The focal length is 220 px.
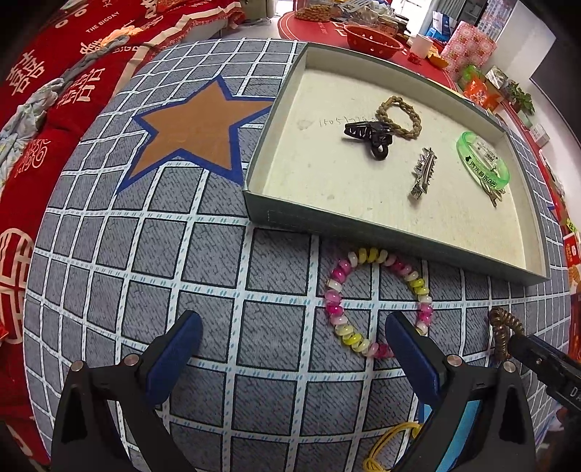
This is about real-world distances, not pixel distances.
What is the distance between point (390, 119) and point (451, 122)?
0.389 ft

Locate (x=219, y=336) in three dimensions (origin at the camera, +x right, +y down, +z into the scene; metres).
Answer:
(-0.041, 0.048, 0.111)

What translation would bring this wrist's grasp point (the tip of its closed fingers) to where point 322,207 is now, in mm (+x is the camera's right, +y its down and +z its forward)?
(19, -60, 6)

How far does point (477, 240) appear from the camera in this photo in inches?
5.57

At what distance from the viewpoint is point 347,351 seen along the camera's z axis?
11.4cm

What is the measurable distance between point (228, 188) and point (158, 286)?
0.249ft

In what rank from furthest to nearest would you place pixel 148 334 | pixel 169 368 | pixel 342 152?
pixel 342 152, pixel 148 334, pixel 169 368

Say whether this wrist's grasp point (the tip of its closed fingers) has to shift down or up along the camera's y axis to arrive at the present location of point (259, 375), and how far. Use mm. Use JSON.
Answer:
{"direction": "down", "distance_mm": 34}

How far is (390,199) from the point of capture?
0.142 meters

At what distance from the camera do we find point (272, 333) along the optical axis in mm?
115

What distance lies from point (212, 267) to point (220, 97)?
0.161 m

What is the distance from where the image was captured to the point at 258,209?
4.41 inches

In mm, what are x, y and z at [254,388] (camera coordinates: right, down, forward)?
(-21, 76, 104)

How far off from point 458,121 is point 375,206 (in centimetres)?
21.2

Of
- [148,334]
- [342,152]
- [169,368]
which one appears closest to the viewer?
[169,368]

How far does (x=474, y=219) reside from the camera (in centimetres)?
14.7

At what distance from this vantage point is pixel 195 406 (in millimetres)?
96

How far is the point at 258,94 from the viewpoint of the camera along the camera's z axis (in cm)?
17.3

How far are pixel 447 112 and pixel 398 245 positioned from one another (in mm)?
225

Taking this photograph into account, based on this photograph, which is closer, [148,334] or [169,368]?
[169,368]

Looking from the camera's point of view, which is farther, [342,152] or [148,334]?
[342,152]

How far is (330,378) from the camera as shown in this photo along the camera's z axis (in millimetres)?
108

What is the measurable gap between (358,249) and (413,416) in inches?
4.81

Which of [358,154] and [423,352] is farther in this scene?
[358,154]

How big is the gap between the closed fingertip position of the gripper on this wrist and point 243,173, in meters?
0.092

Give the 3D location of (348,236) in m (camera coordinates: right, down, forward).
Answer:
(0.031, -0.006, 0.121)

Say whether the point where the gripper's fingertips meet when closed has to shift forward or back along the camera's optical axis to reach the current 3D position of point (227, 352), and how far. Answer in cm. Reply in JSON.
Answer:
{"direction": "back", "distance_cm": 2.1}
